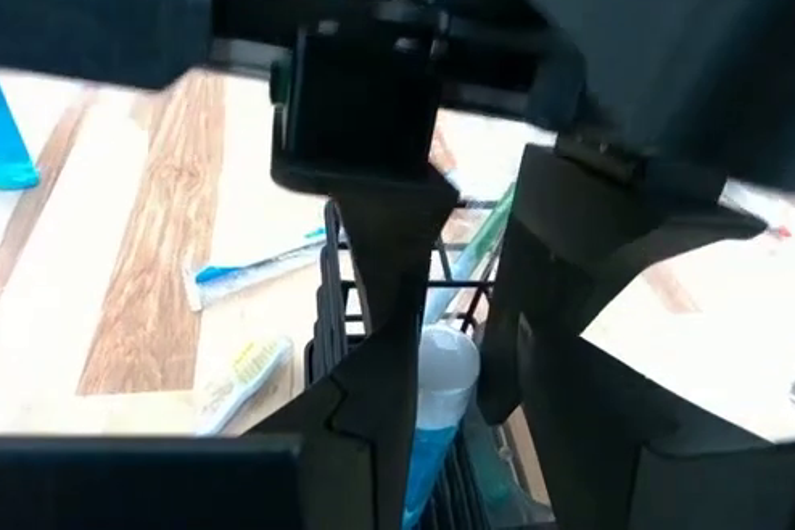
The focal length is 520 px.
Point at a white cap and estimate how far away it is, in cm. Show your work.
Position in the image: (448, 353)
Opposite edges: (445, 426), (450, 327)
Size in the image = sqrt((450 - 445)**2 + (426 - 327)**2) = 99 px
Real size ~ 2.6 cm
Distance from the camera = focal length * real size / size in the image = 520 * 2.6 / 99 = 13.7 cm
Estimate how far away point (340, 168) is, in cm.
8.4
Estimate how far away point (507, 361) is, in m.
0.13
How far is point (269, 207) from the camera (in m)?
0.32
